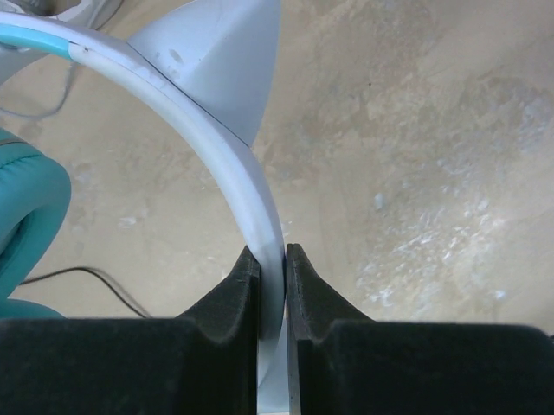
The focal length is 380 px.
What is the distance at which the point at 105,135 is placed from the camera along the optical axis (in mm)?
431

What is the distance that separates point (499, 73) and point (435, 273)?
197mm

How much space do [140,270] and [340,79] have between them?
30.9 centimetres

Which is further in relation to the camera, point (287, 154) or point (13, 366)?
point (287, 154)

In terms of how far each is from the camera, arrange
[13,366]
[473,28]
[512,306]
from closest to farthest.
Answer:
[13,366]
[473,28]
[512,306]

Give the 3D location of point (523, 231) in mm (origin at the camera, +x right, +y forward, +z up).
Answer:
(235, 355, -23)

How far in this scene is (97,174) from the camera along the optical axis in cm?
43.9

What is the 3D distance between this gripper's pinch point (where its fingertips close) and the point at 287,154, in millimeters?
253

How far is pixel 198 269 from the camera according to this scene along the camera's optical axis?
0.428 meters

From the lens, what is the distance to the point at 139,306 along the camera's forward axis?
1.478ft

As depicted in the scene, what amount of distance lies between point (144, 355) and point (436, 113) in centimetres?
37.8

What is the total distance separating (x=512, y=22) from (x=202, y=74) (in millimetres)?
348

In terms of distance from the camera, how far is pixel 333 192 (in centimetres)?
38.7

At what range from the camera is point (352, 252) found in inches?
15.38

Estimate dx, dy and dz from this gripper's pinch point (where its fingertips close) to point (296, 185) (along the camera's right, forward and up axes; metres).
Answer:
(0.022, 0.244, 0.041)

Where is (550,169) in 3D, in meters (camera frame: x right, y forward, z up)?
(0.253, 0.343, 0.036)

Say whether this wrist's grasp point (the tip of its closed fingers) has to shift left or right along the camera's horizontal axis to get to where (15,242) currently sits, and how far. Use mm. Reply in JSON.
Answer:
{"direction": "left", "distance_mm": 97}

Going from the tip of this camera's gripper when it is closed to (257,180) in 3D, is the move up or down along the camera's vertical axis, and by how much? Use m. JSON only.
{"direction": "up", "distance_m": 0.026}

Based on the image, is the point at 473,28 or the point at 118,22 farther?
the point at 118,22

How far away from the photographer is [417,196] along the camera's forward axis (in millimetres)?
370

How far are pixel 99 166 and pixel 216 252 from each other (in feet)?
0.564

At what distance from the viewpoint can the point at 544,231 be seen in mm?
351

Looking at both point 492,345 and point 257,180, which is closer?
point 492,345

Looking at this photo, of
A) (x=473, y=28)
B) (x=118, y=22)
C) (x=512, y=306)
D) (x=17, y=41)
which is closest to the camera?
(x=17, y=41)

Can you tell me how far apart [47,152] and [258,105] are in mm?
423

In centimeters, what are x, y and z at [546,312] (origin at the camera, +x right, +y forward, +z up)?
(26.3, 35.9, -10.2)

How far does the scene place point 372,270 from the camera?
1.274 ft
